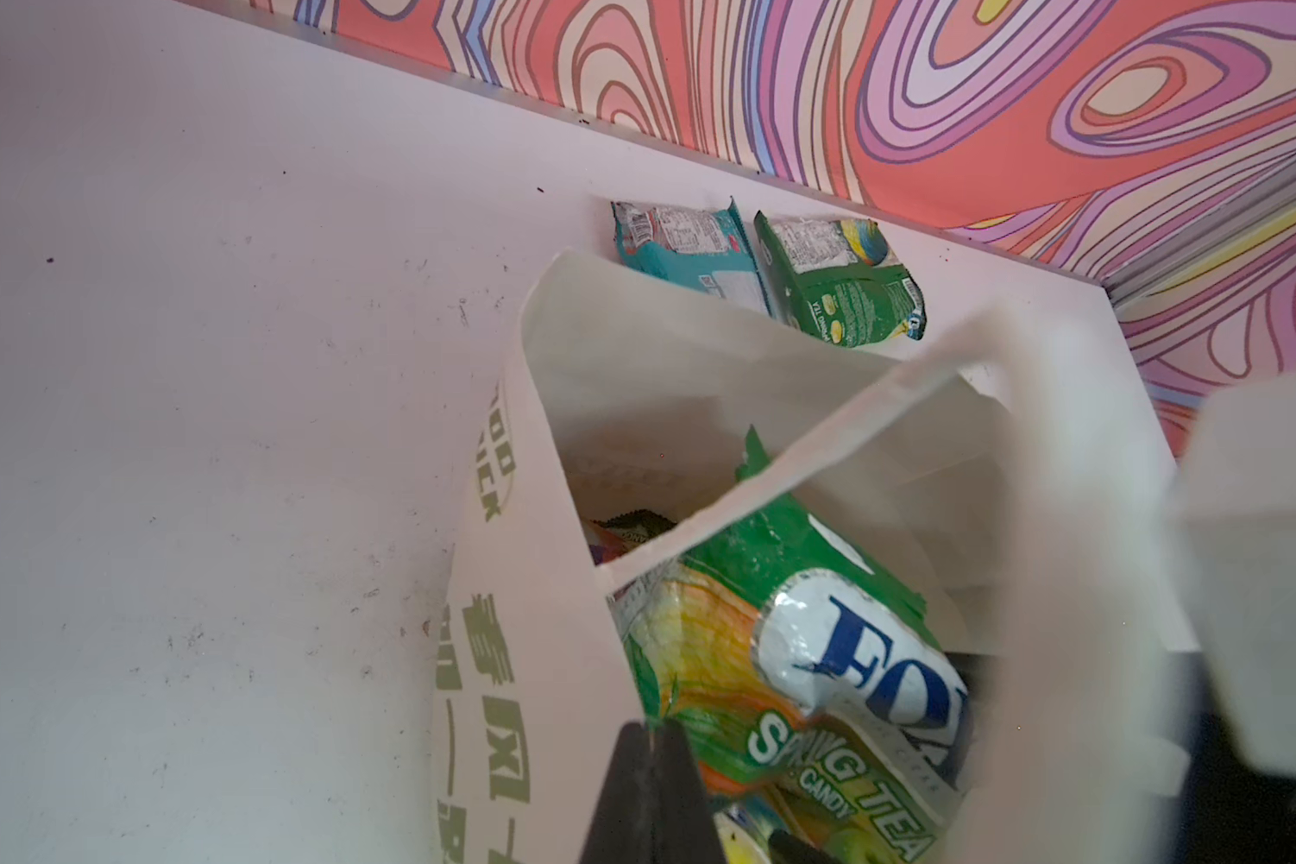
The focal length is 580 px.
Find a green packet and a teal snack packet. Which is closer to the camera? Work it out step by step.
Green packet: at (846, 292), depth ≈ 51.8 cm
Teal snack packet: at (690, 249), depth ≈ 47.0 cm
Compare the depths: 47.0 < 51.8
Answer: teal snack packet
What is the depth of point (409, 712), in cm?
30.9
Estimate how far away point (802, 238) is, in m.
0.53
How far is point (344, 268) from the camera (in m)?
0.39
